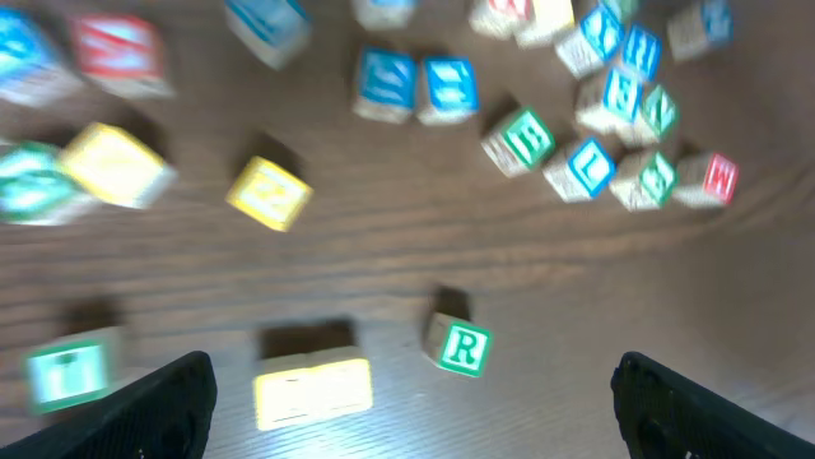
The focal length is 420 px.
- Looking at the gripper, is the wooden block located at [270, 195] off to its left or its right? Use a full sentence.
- Measured against the claw, the wooden block located at [270, 195] lies left.
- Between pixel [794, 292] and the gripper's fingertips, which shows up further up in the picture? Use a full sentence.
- Pixel [794, 292] is further up in the picture.
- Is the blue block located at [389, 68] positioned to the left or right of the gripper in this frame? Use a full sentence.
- In the photo, the blue block located at [389, 68] is found to the left of the gripper.
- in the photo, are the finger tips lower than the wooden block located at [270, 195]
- Yes.
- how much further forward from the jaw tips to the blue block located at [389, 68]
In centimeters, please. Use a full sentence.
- Looking down the gripper's axis, the fingertips are behind the blue block located at [389, 68] by 19.3 cm.
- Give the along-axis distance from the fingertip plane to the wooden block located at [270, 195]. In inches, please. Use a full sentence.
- The along-axis distance from the fingertips to the wooden block located at [270, 195] works out to 5.5 in.
